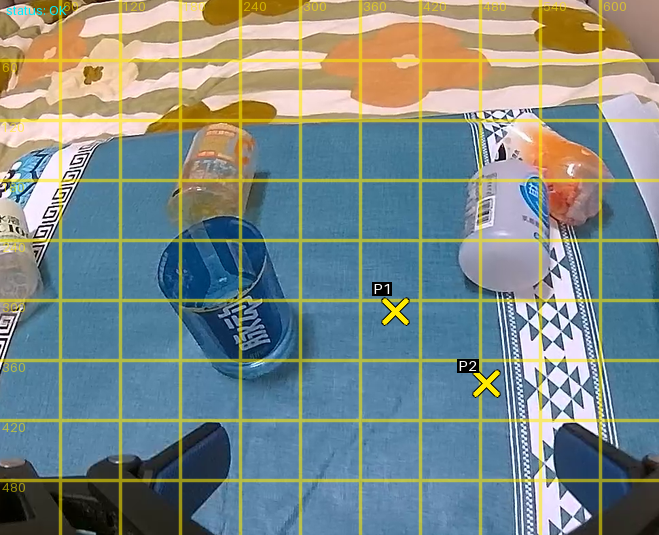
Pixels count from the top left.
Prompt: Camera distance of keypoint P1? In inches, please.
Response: 13.3

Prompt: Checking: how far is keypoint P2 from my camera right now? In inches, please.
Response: 11.8

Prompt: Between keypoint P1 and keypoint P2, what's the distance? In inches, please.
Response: 3.1

